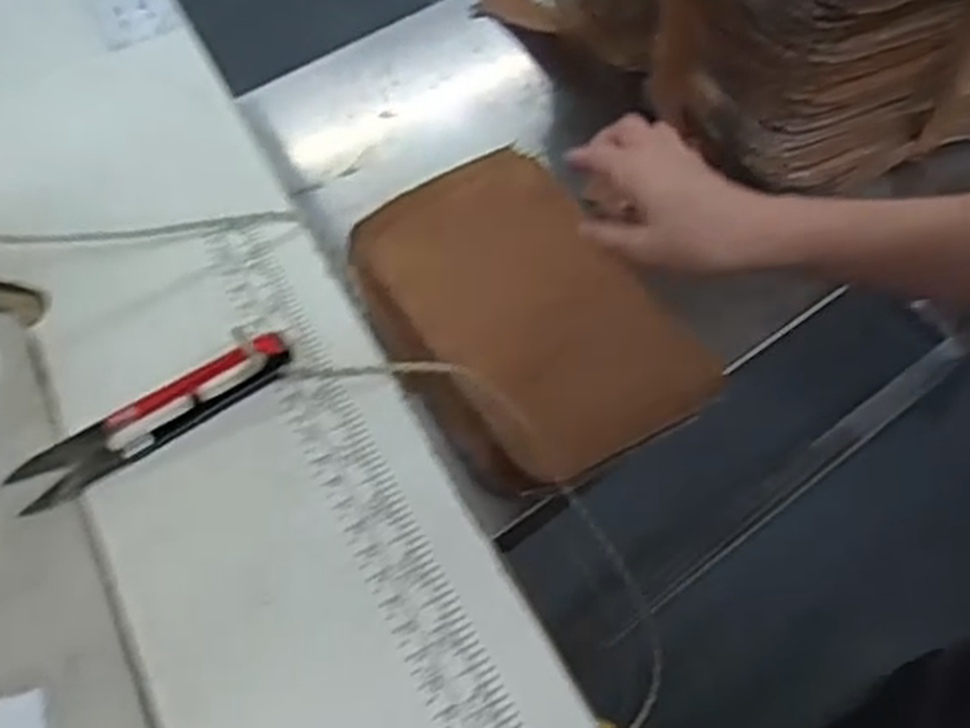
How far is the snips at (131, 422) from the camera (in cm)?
35.8
